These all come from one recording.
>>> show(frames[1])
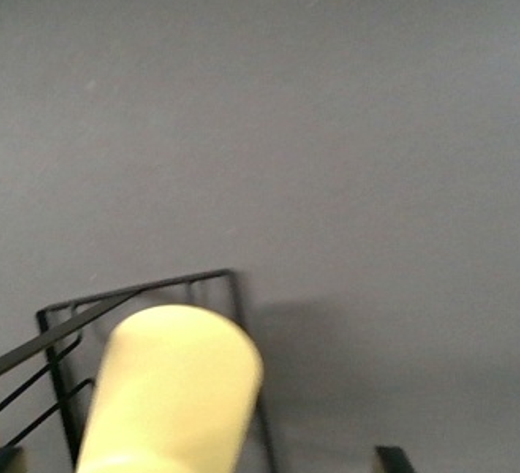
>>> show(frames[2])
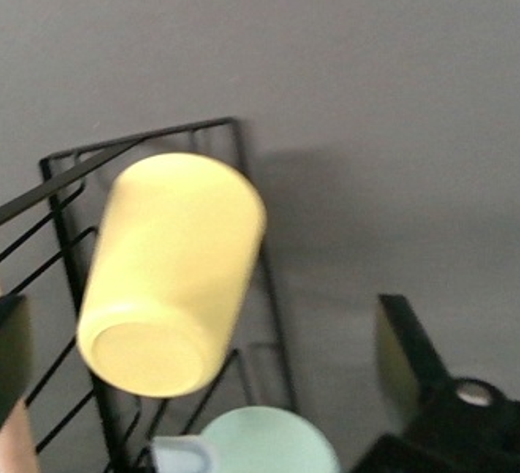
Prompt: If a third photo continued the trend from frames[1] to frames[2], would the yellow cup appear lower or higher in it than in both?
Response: higher

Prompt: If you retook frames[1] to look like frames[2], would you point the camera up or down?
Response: down

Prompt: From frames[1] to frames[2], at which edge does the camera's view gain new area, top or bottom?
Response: bottom

